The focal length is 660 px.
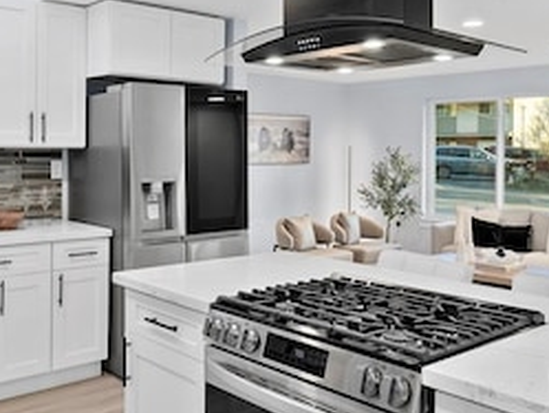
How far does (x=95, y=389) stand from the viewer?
3.83m

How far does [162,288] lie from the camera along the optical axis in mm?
2376

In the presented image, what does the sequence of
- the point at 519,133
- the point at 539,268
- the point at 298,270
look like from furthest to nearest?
the point at 519,133
the point at 539,268
the point at 298,270

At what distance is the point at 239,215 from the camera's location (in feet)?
14.8

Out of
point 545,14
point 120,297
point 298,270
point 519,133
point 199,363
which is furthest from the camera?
point 519,133

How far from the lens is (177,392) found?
2341mm

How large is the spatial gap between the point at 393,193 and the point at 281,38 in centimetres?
621

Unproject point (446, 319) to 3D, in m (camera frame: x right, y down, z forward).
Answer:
(0.50, 0.33, 2.09)

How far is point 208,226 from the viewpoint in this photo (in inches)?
170

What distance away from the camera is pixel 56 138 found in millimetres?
4034

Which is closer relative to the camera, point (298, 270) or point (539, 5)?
point (298, 270)

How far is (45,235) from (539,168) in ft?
18.8

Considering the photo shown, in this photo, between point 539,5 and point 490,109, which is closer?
point 539,5

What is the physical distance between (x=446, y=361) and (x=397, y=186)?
6556mm

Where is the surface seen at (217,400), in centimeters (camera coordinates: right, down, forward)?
(-19, 61, 214)

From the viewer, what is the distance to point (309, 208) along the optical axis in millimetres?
8282

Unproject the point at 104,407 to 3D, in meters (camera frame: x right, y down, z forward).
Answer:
(-0.93, 1.08, 3.59)

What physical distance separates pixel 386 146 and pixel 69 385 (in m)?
5.68

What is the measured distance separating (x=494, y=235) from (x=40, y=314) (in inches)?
196

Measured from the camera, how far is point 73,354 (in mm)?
3846

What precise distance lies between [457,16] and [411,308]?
308 centimetres

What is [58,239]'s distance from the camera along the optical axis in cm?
371
